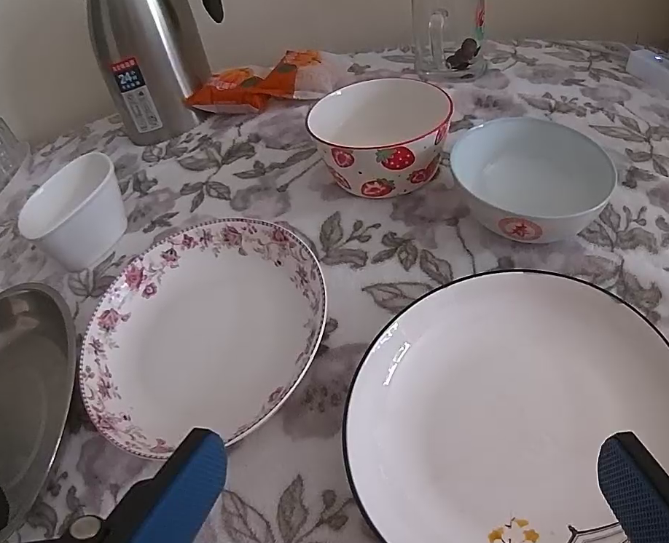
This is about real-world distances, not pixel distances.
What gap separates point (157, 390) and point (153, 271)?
98mm

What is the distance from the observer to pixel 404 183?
1.079 feet

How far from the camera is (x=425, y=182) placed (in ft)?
1.125

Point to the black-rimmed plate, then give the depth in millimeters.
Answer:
[520, 429], 207 millimeters

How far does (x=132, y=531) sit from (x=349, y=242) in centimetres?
27.0

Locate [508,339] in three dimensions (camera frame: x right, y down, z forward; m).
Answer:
(0.098, 0.039, 0.239)

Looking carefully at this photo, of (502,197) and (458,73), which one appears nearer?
(502,197)

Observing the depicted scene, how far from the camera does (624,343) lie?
0.687 ft

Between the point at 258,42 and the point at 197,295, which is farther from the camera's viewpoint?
the point at 258,42

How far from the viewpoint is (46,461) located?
0.728ft

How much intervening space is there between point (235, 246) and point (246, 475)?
0.167 metres

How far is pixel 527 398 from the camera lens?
21.8cm

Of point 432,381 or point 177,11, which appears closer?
point 432,381

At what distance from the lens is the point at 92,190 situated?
0.410m

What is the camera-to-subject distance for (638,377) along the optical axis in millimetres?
199

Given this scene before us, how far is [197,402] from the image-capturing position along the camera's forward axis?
0.259 m

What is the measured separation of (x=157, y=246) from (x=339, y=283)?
0.480ft

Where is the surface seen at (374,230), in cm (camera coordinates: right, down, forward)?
(2.9, -3.0, 32.8)
